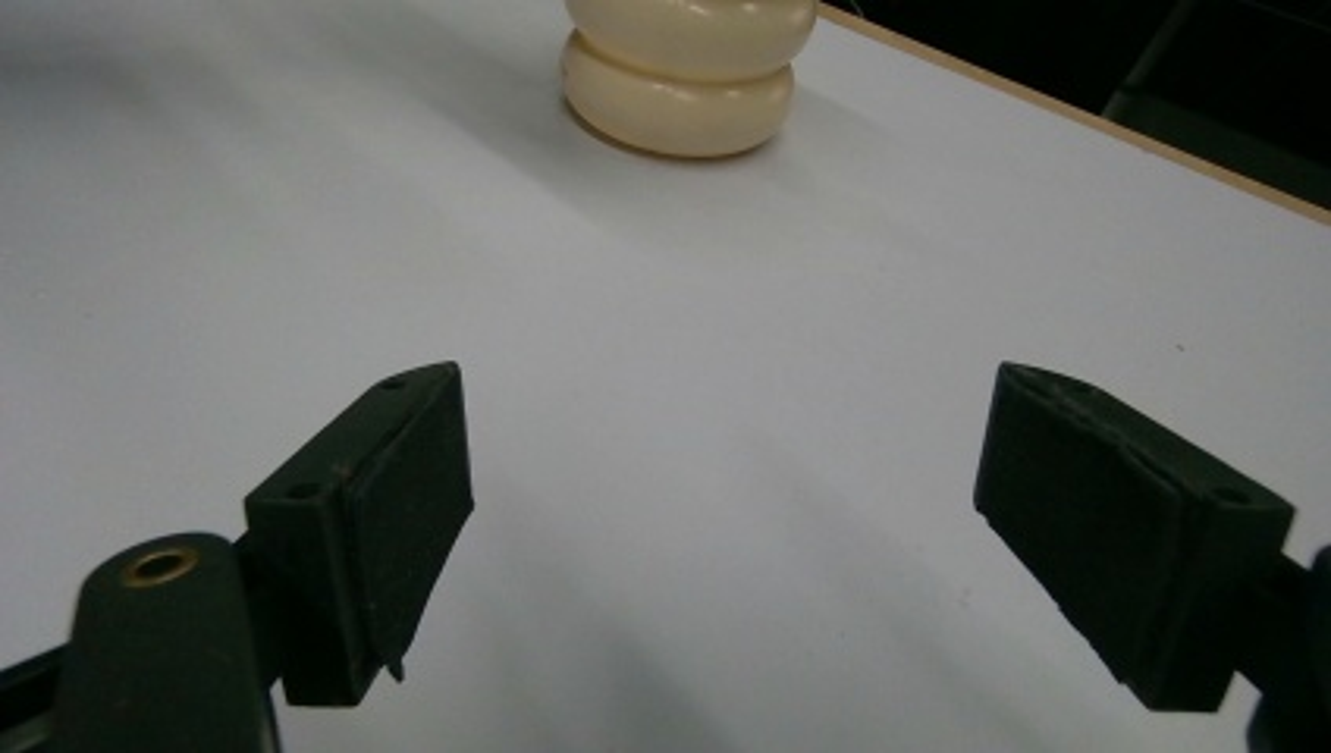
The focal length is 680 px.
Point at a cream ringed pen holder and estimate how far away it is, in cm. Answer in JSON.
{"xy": [676, 64], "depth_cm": 25.3}
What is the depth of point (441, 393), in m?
0.091
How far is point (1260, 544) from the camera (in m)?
0.066
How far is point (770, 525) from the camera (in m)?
0.164
